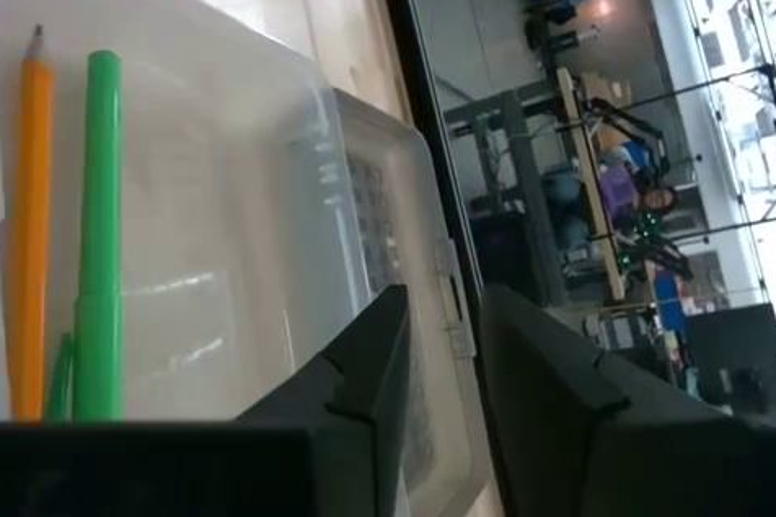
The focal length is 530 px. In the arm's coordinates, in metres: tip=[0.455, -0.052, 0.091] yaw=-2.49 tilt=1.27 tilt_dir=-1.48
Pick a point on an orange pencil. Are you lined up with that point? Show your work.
Orange pencil: pixel (30, 217)
Going straight down, the gripper lands at: (129, 384)
Gap right in the picture ≈ -0.043 m
Gap up in the picture ≈ 0.031 m
Picture right, in the arm's axes = (cos(yaw), sin(yaw)) = (cos(-2.49), sin(-2.49)) = (-0.795, -0.606)
Picture up, in the arm's axes = (-sin(yaw), cos(yaw)) = (0.606, -0.795)
Move = gap right × picture right + gap up × picture up = -0.043 × (-0.795, -0.606) + 0.031 × (0.606, -0.795) = (0.053, 0.001) m
Target = tip + move = (0.455, -0.052) + (0.053, 0.001) = (0.508, -0.051) m
Distance to move = √(0.053² + 0.001²) = 0.053 m
Lined up (within 0.02 m)? 0.053 ≥ 0.02, so no
